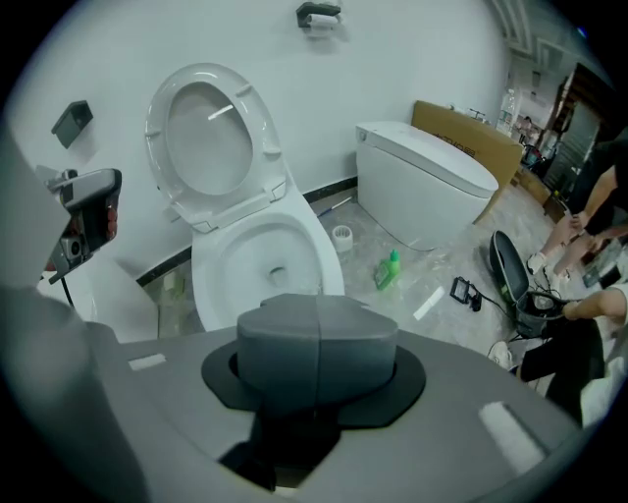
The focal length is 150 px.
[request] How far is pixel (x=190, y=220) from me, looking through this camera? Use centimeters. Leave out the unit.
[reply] 35.8
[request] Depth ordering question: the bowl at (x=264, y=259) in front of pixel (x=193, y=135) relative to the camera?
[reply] No
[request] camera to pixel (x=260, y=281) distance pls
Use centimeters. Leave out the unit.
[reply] 54.4
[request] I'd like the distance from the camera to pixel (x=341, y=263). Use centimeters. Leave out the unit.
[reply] 74.2
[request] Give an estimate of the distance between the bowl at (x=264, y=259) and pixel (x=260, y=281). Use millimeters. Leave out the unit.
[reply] 85
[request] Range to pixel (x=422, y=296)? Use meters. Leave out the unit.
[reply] 0.592
